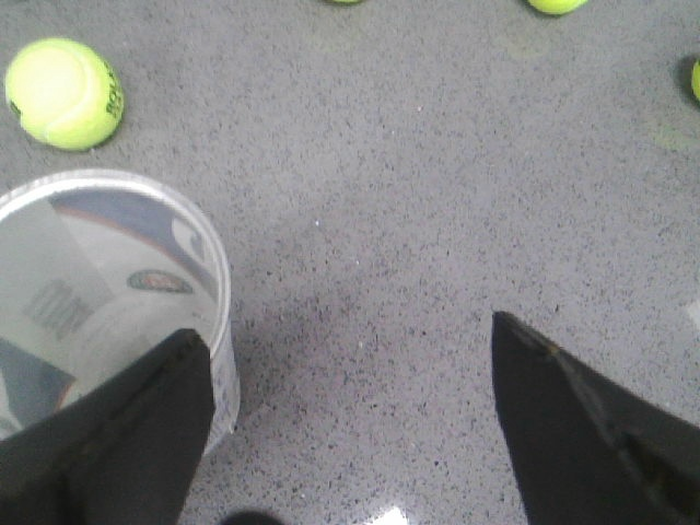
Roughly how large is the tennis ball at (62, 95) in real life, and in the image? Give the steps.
Real span ~ 6.4 cm
Edges: (31, 133), (97, 54)
Span in pixels = sqrt((97 - 31)**2 + (133 - 54)**2) = 103 px
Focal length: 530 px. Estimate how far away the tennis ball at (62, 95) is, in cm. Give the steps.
Depth = focal length * real span / span in pixels = 530 * 6.4 / 103 = 32.9 cm
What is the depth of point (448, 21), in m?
0.493
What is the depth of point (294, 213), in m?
0.390
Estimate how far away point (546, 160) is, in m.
0.452
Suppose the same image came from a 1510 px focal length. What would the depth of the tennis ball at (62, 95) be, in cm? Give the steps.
Depth = focal length * real span / span in pixels = 1510 * 6.4 / 103 = 93.8 cm
